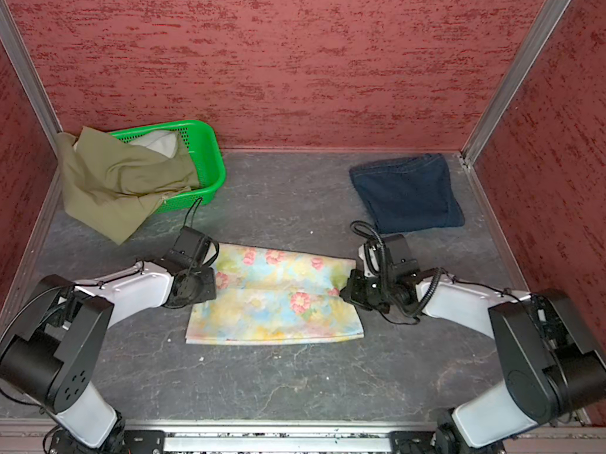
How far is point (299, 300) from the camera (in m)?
0.933
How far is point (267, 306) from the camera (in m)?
0.921
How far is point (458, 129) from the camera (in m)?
1.218
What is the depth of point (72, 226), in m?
1.070
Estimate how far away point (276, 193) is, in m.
1.152
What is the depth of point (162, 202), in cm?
99.6
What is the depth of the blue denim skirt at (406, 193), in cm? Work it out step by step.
Real size ≈ 22.1 cm
Opposite edges: (362, 198), (450, 188)
Size in pixels = √((450 - 362)² + (198 - 188)²) = 89 px
Focal length ≈ 430 px
Distance = focal length × real size / size in pixels = 430 × 22.1 / 89 = 106.8 cm
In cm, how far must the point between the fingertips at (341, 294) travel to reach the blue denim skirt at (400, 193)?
34.1
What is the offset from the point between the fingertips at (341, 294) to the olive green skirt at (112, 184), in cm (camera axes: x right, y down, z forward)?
-57.3, -24.8, 18.7
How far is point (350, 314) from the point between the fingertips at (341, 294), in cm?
6.8
